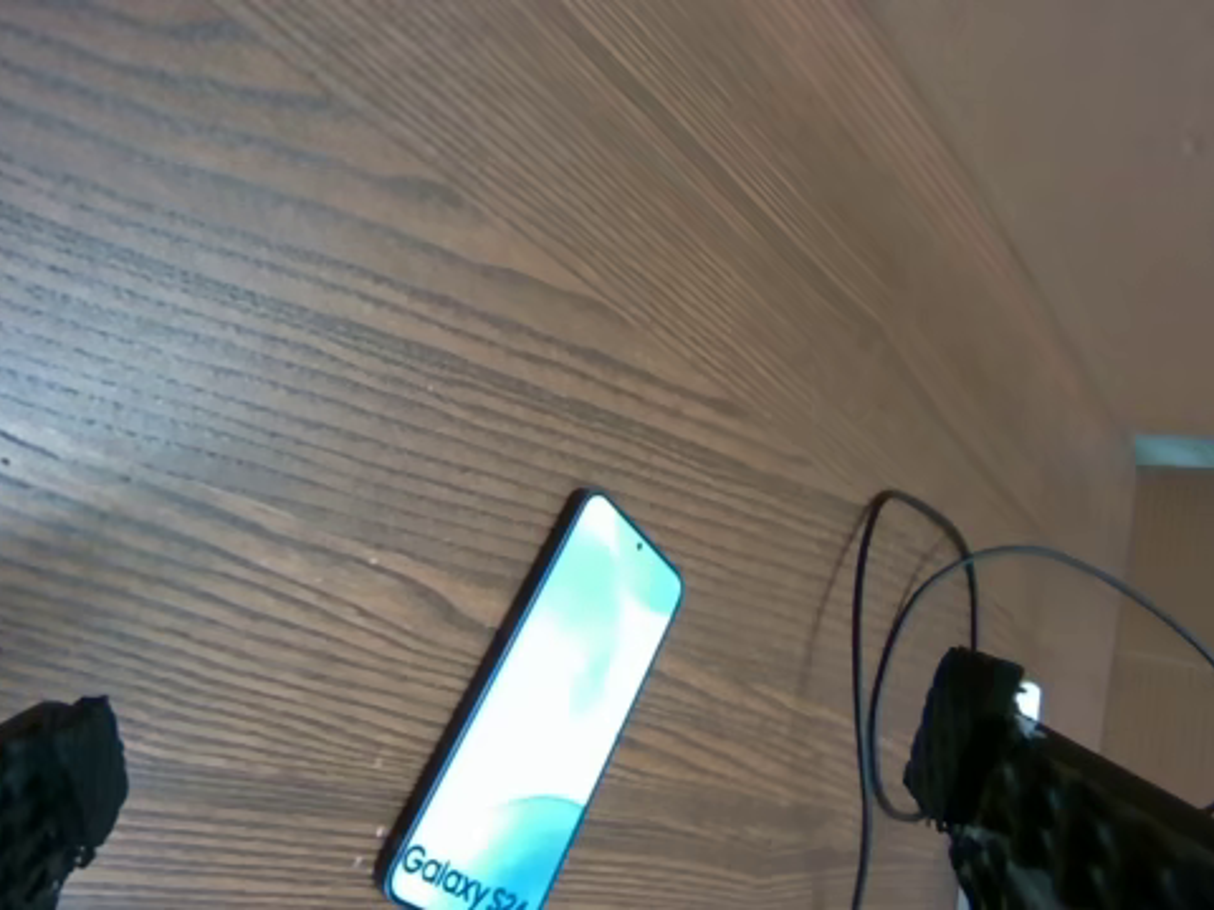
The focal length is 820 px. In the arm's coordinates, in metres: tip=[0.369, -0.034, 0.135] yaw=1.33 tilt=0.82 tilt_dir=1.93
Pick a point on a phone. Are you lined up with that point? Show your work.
Phone: pixel (484, 832)
Going straight down, the gripper lands at: (101, 575)
Error right in the image ≈ 0.120 m
Error up in the image ≈ -0.101 m
Image right, in the arm's axes = (cos(yaw), sin(yaw)) = (cos(1.33), sin(1.33)) = (0.238, 0.971)
Image up, in the arm's axes = (-sin(yaw), cos(yaw)) = (-0.971, 0.238)
Move = error right × image right + error up × image up = 0.120 × (0.238, 0.971) + (-0.101) × (-0.971, 0.238) = (0.127, 0.092) m
Target = tip + move = (0.369, -0.034) + (0.127, 0.092) = (0.496, 0.058) m
Distance to move = √(0.127² + 0.092²) = 0.157 m
Lined up (within 0.02 m)? 0.157 ≥ 0.02, so no
